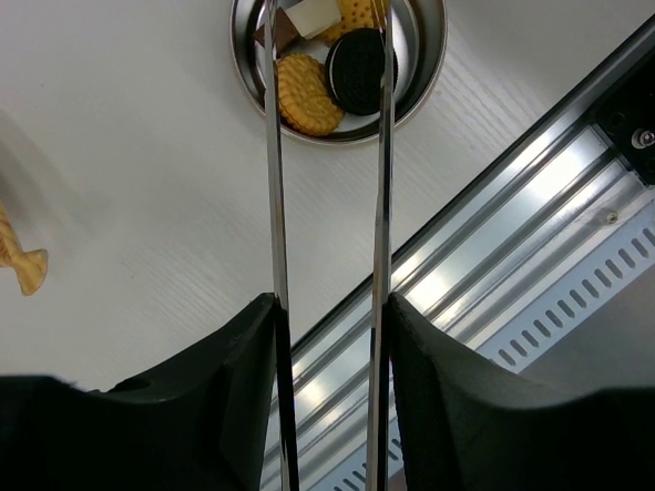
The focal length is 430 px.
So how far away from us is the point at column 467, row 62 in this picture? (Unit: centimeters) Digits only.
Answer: 27.2
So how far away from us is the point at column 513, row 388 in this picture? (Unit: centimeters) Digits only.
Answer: 7.0
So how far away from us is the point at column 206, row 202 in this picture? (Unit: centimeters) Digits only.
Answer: 29.5
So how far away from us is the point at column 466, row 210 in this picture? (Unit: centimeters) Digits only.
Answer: 29.8
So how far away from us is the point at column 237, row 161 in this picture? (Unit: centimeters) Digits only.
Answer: 28.8
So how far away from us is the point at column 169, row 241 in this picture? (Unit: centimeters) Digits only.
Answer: 30.2
